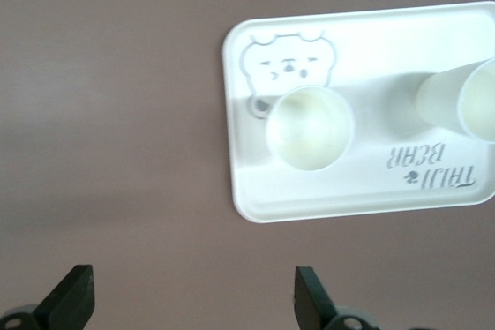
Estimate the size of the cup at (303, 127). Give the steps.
Real span ≈ 9.6 cm
Edge pixels: (266, 127), (354, 127)
Apparent span = 354 - 266 = 88 px
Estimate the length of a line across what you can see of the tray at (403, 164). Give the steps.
Real span ≈ 22.5 cm
Edge pixels: (357, 12), (372, 213)
Apparent span = √((372 - 357)² + (213 - 12)²) = 202 px
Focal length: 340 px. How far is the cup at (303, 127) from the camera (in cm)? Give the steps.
Depth = focal length × real span / apparent span = 340 × 9.6 / 88 = 37.1 cm
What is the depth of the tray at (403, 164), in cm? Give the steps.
Depth = focal length × real span / apparent span = 340 × 22.5 / 202 = 37.9 cm
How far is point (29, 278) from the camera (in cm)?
41.1
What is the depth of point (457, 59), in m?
0.370
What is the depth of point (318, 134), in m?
0.383
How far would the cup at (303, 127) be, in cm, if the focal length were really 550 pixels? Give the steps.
Depth = focal length × real span / apparent span = 550 × 9.6 / 88 = 60.0 cm
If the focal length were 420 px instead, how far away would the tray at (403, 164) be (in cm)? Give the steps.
Depth = focal length × real span / apparent span = 420 × 22.5 / 202 = 46.8 cm
